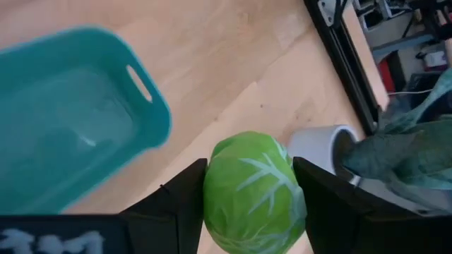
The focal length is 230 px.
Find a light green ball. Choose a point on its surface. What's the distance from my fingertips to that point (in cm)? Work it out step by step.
Where the fingertips would meet: pixel (249, 166), depth ≈ 10.9 cm
Light green ball: pixel (255, 194), depth ≈ 7.6 cm
Forward = object depth - fingertip depth = 7.6 - 10.9 = -3.3 cm
Right of the fingertips ≈ -0.1 cm
Down from the fingertips ≈ 0.3 cm
Straight-line distance = sqrt(forward^2 + right^2 + down^2) = sqrt((-3.3)^2 + (-0.1)^2 + 0.3^2) = 3.3 cm
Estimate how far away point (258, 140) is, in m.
0.095
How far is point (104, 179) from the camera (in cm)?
18.5
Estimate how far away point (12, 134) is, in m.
0.174
